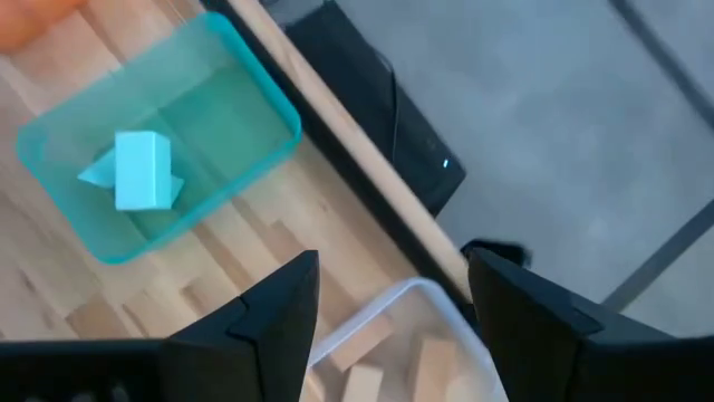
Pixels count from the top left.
<question>How far laterally do the gripper fingers have to travel to be aligned with the green bin seen at column 229, row 112 (cm)? No need to be exact.</question>
<answer>14 to the left</answer>
<question>How far forward until the jaws are level with the green bin seen at column 229, row 112 (cm)? No need to be exact. Just the number.</question>
<answer>26</answer>
